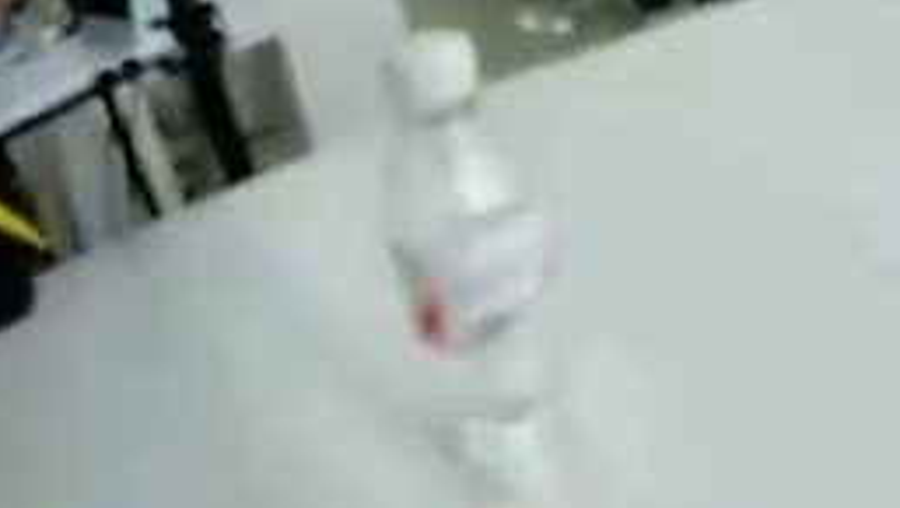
Would the white cap at pixel x=432, y=71 turn out narrow enough for fingers spreading to 2 inches?
(A) No
(B) Yes
(B) Yes
Take the white cap at pixel x=432, y=71 as the reference point: in the frame, is the bottle up or down from it?
(A) up
(B) down
(B) down
